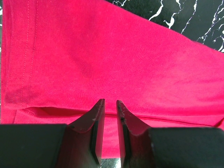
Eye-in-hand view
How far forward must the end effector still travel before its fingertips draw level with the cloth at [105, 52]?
2.3 in

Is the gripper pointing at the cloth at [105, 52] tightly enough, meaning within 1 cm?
Nope

